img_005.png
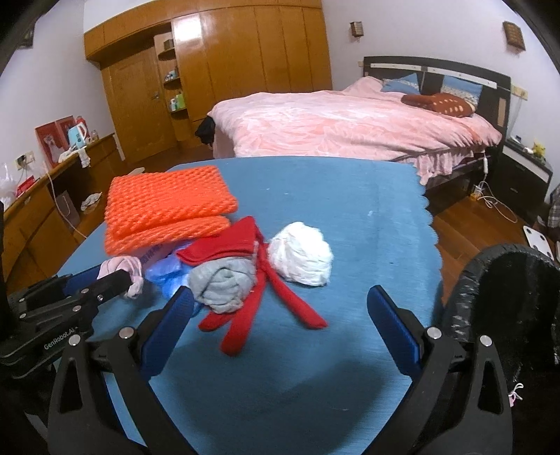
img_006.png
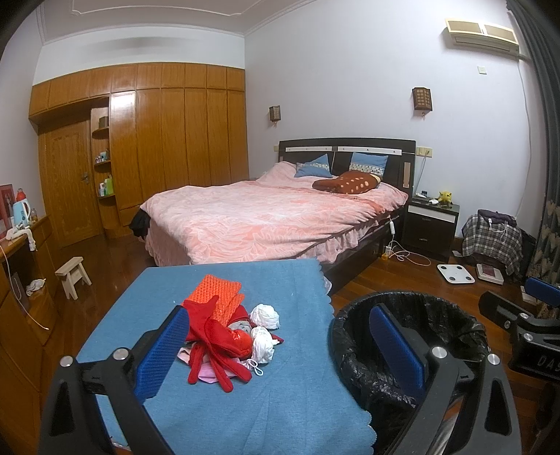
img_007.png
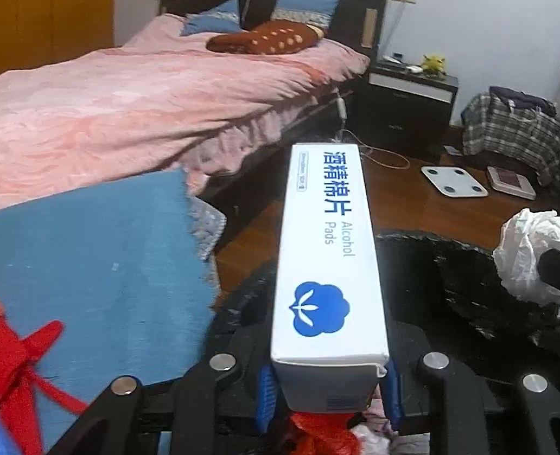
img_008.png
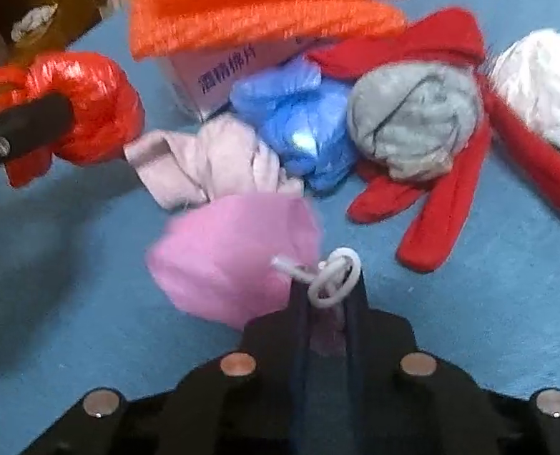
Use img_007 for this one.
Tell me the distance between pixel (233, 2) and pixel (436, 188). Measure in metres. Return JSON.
{"result_m": 1.872}
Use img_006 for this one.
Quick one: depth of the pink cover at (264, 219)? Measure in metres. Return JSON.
{"result_m": 1.084}
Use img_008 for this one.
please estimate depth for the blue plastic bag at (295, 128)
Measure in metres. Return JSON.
{"result_m": 0.168}
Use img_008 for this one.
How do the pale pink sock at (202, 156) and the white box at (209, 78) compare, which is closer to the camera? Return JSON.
{"result": "pale pink sock"}
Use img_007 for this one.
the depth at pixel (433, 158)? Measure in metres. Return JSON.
{"result_m": 1.661}
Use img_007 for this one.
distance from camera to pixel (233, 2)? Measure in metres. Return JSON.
{"result_m": 1.971}
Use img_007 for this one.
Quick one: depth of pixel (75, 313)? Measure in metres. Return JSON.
{"result_m": 0.268}
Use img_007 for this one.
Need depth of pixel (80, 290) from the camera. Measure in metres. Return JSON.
{"result_m": 0.292}
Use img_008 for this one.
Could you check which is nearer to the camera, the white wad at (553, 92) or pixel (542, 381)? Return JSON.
{"result": "pixel (542, 381)"}
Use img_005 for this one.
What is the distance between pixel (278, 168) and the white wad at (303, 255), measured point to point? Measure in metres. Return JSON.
{"result_m": 0.265}
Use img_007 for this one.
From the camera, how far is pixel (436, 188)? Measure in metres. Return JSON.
{"result_m": 1.459}
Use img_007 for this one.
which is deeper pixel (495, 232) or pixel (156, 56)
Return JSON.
{"result": "pixel (156, 56)"}
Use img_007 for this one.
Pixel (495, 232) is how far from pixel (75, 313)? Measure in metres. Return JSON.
{"result_m": 1.417}
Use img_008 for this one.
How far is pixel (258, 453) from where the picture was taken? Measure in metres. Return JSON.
{"result_m": 0.069}
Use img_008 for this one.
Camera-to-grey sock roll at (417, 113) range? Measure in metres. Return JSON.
{"result_m": 0.144}
